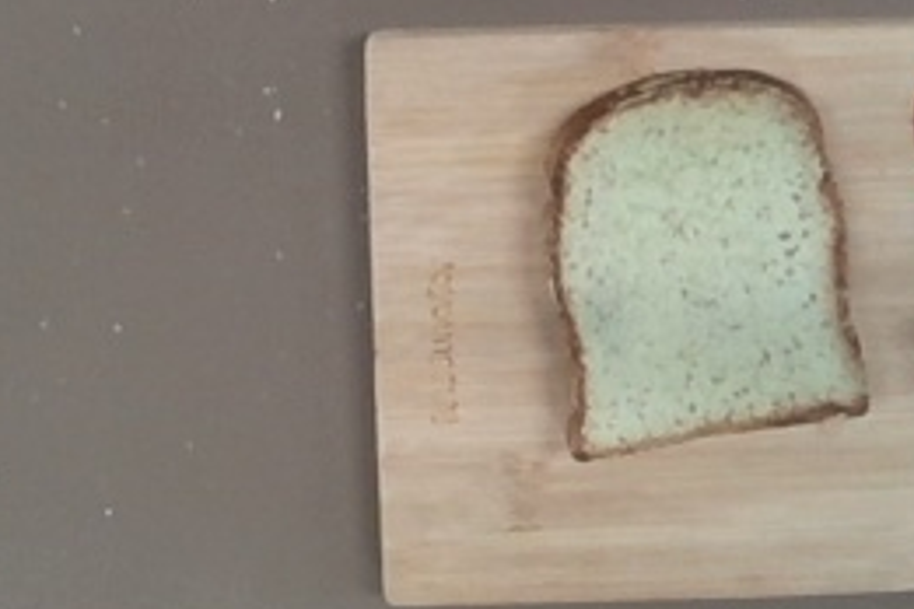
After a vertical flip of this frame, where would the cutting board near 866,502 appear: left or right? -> right
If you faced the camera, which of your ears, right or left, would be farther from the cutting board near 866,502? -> right
